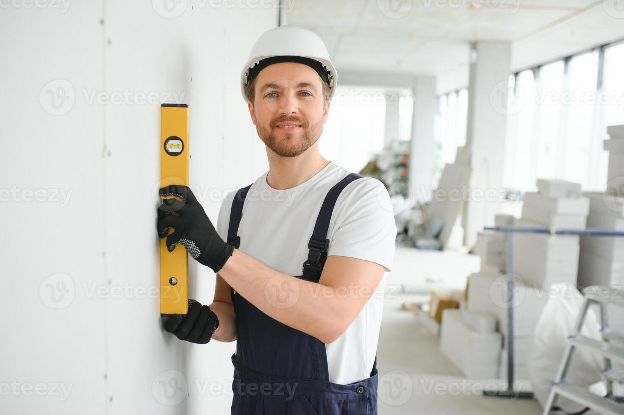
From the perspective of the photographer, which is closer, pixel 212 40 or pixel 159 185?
pixel 159 185

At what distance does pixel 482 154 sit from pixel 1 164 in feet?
26.9

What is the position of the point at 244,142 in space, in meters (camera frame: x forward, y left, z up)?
(2.21, 0.31, 0.30)

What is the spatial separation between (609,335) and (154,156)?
117 inches

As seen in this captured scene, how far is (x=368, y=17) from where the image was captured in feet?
21.7

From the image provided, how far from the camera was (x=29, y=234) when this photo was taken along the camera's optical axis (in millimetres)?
801

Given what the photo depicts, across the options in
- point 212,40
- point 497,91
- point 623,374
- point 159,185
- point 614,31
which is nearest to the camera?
point 159,185

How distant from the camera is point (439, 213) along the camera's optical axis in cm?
926

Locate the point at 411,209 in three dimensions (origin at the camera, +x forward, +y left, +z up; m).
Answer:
(10.34, -2.14, -0.04)

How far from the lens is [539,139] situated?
948 centimetres

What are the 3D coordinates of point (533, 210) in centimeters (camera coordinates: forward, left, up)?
(412, -190, -2)

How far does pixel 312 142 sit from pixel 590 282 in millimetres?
3604

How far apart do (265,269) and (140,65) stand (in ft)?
1.69

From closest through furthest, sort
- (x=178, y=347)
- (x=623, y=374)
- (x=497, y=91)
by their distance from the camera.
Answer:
(x=178, y=347)
(x=623, y=374)
(x=497, y=91)

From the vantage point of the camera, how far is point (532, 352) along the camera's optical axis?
3307 millimetres

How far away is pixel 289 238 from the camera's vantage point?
130cm

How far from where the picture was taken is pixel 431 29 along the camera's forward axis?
23.6 feet

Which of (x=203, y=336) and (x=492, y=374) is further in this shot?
(x=492, y=374)

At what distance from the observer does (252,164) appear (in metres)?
2.51

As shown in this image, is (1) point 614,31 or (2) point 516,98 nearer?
(1) point 614,31

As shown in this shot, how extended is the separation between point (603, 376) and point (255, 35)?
2.98 meters

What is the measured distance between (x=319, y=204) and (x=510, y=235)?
2700mm

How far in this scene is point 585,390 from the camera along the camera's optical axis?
2.85 meters
